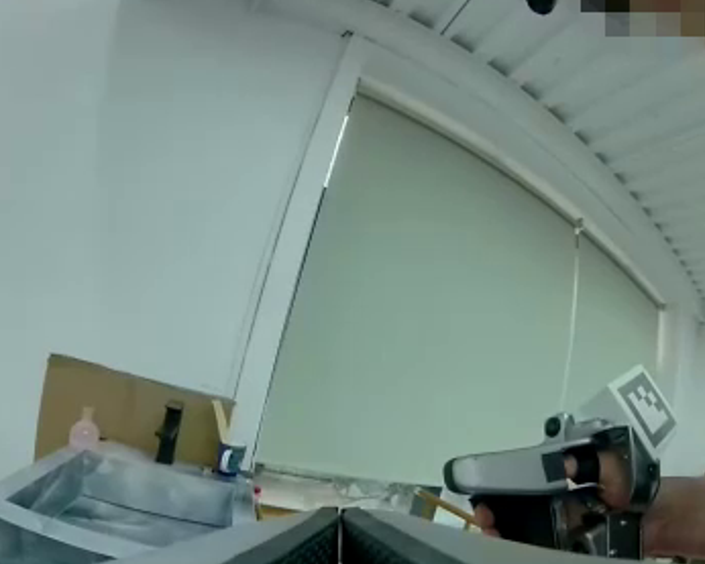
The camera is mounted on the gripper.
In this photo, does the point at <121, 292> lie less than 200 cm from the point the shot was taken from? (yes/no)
Yes.
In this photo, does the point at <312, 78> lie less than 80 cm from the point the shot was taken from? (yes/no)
No.
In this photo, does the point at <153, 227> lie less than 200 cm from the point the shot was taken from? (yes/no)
Yes.
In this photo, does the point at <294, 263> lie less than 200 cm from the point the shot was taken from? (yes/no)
Yes.
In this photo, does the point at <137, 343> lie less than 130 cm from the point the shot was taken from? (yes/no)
Yes.
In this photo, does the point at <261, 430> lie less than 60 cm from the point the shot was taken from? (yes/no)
No.
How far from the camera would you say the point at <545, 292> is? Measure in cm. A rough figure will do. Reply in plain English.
About 184 cm.
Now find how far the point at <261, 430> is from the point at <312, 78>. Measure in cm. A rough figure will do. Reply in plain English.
~153 cm
